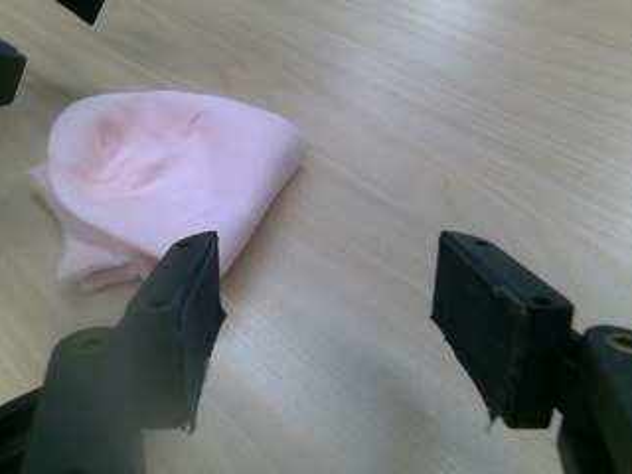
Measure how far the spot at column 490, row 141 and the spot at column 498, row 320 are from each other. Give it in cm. approx. 14.4 centimeters
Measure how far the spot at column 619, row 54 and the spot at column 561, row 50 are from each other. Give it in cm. approx. 3.0 centimeters
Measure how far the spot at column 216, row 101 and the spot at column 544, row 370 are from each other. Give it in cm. approx. 15.5 centimeters
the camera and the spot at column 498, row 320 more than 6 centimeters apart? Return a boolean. true
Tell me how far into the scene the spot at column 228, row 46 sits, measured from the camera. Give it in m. approx. 0.251 meters
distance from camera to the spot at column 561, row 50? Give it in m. approx. 0.247 meters
